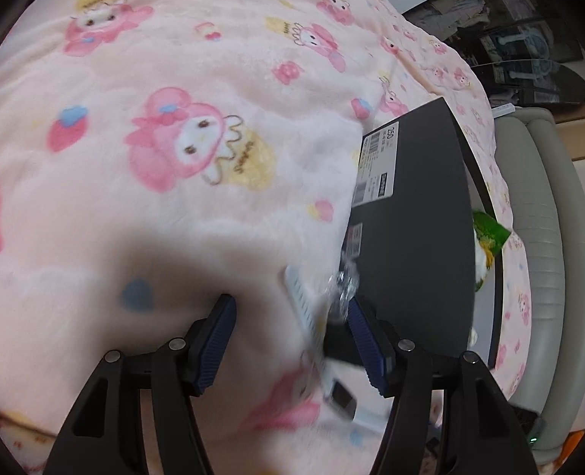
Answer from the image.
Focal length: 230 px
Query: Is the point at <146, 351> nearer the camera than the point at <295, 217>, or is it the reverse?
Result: Should be the point at <146, 351>.
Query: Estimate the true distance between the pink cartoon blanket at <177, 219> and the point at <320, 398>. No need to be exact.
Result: I'd say 6 inches.
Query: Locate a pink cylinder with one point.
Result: I can't spot any pink cylinder.
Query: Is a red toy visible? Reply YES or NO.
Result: NO
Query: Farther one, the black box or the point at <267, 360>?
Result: the black box
